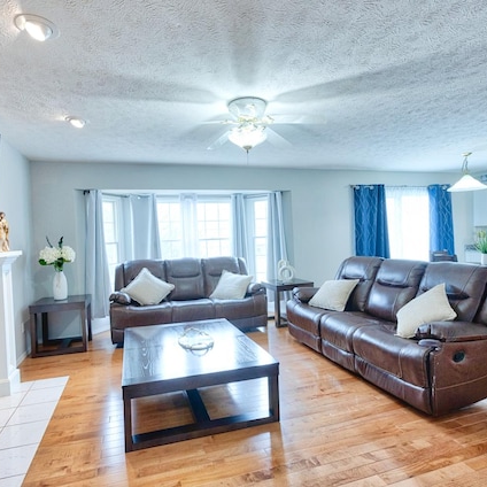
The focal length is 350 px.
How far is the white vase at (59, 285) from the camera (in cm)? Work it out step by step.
Edges: (60, 271), (60, 300)
Physical size ≈ 34.8 cm
Size in the image = 300 − 271 = 29 px
Depth = focal length × physical size ÷ size in the image = 350 × 34.8 ÷ 29 = 420.0 cm
